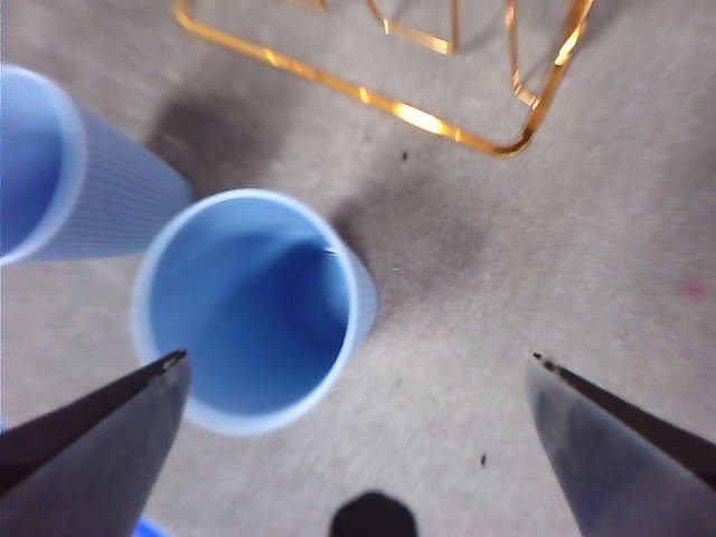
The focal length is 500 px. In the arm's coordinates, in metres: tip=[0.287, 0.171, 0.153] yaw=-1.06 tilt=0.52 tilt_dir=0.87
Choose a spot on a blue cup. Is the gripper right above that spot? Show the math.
Blue cup: pixel (250, 284)
Going straight down, the gripper lands at: (415, 344)
Offset right in the image ≈ -0.079 m
Offset up in the image ≈ 0.029 m
Image right, in the arm's axes = (cos(yaw), sin(yaw)) = (cos(-1.06), sin(-1.06)) = (0.489, -0.872)
Image up, in the arm's axes = (-sin(yaw), cos(yaw)) = (0.872, 0.489)
Move = offset right · image right + offset up · image up = -0.079 · (0.489, -0.872) + 0.029 · (0.872, 0.489) = (-0.013, 0.083) m
New position = tip + move = (0.287, 0.171) + (-0.013, 0.083) = (0.274, 0.254) m
Length of the move = √((-0.013)² + 0.083²) = 0.084 m
Lined up (within 0.02 m)? 0.084 ≥ 0.02, so no
